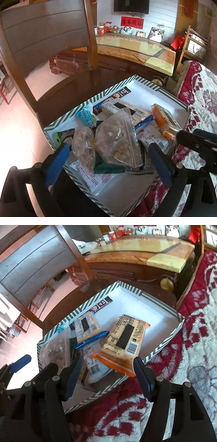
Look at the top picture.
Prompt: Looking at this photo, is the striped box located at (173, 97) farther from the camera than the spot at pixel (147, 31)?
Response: No

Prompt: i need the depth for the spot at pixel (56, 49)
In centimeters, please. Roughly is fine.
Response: 28 centimeters, roughly.

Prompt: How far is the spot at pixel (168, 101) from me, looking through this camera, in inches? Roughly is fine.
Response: The depth is 11 inches.

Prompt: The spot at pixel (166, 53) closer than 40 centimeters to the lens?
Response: No

